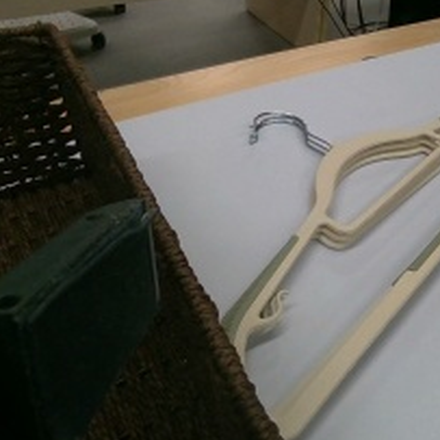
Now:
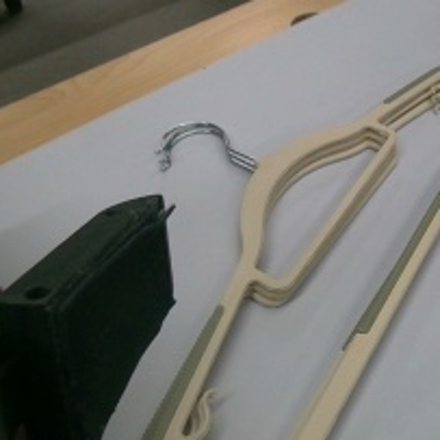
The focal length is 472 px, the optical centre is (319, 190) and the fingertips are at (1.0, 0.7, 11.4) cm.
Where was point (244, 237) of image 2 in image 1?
[318, 193]
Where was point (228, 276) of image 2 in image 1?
[303, 218]
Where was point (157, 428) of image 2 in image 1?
[237, 309]
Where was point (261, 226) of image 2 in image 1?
[332, 189]
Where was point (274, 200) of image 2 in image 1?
[342, 175]
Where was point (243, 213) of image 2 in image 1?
[318, 177]
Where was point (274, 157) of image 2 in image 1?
[345, 143]
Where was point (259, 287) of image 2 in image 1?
[326, 229]
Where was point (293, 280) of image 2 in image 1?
[356, 228]
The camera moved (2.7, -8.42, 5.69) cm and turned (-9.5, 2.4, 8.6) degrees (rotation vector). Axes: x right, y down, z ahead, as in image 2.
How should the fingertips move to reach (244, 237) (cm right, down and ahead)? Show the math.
Same point in image 1: (318, 193)
Lens distortion: small
Corrected for the turn = (318, 193) rotated by (9.5, -2.4, -8.6) degrees = (293, 116)
Disparity in y = 116 − 237 = -121 px
Pixels from centre = 116 − 190 = -74 px
Depth = (focal length × move down − pixels from centre × move ahead) ÷ disparity = (472 × (-8.42) − (-74) × 5.69) ÷ (-121) = (-3974.24 − (-421.06)) ÷ (-121) = -3553.18 ÷ (-121) = 29.4 cm
Right of the camera = (x − centre x) × depth ÷ focal length = (244 − 319) × 29.4 ÷ 472 = -4.7 cm
Down from the camera = (y − centre y) × depth ÷ focal length = (237 − 190) × 29.4 ÷ 472 = 2.9 cm
Offset = (right, down, depth) − fingertips = (-4.7, 2.9, 29.4) − (1.0, 0.7, 11.4) = (-5.7, 2.2, 18.0) cm
Between the fingers? no
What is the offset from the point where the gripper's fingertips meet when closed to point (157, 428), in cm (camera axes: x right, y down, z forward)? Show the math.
Same point in image 1: (237, 309)
Lens distortion: small
Corrected for the turn = (237, 309) rotated by (9.5, -2.4, -8.6) degrees = (232, 241)
Disparity in y = 241 − 428 = -187 px
Pixels from centre = 241 − 190 = 51 px
Depth = (focal length × move down − pixels from centre × move ahead) ÷ disparity = (472 × (-8.42) − 51 × 5.69) ÷ (-187) = (-3974.24 − 290.19) ÷ (-187) = -4264.43 ÷ (-187) = 22.8 cm
Right of the camera = (x − centre x) × depth ÷ focal length = (157 − 319) × 22.8 ÷ 472 = -7.8 cm
Down from the camera = (y − centre y) × depth ÷ focal length = (428 − 190) × 22.8 ÷ 472 = 11.5 cm
Offset = (right, down, depth) − fingertips = (-7.8, 11.5, 22.8) − (1.0, 0.7, 11.4) = (-8.8, 10.8, 11.4) cm
Between the fingers? no
